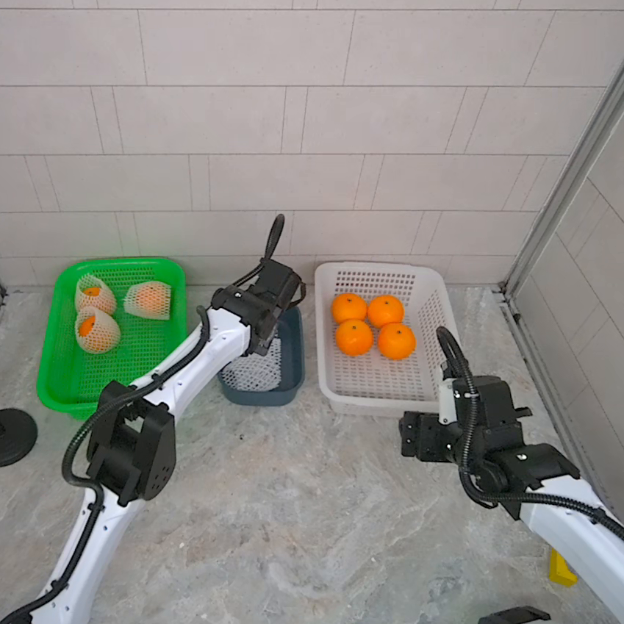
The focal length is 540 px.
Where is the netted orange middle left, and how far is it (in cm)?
(97, 331), 104.5 cm
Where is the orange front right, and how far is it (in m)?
(342, 306), 1.132 m
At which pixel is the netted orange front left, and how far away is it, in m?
(353, 337), 1.078 m
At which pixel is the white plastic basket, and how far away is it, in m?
(373, 385), 1.057 m
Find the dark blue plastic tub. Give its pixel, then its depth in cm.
(290, 384), 104.1 cm
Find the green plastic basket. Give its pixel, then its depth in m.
(72, 377), 1.057 m
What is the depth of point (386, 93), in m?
0.93
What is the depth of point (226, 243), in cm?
117.7
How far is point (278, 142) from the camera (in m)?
1.00
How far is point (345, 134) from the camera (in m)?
0.99
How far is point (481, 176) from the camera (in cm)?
105.0
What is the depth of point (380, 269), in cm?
114.0
